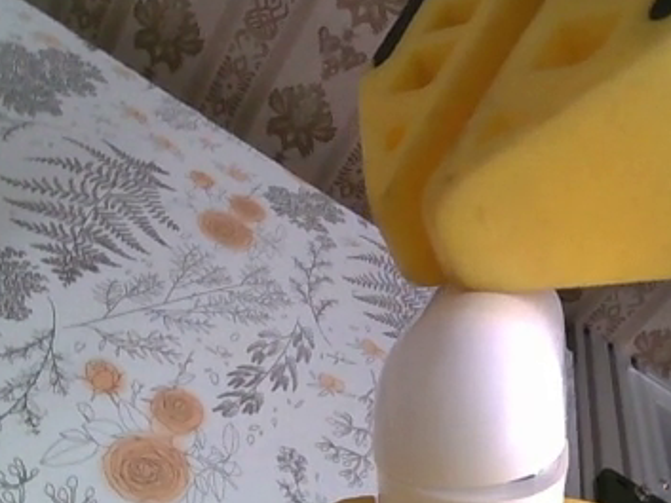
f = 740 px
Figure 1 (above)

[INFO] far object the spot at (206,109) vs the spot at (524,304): The spot at (206,109)
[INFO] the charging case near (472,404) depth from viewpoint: 3.0 inches
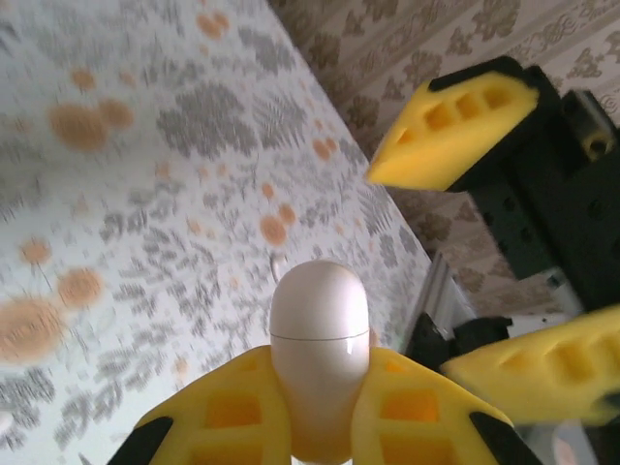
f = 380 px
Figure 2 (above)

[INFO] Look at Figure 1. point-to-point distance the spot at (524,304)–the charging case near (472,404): 0.6 inches
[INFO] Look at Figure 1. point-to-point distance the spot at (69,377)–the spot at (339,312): 7.9 inches
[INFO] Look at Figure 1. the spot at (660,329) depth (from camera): 27.2 inches
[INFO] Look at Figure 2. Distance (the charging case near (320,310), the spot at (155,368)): 10.5 inches
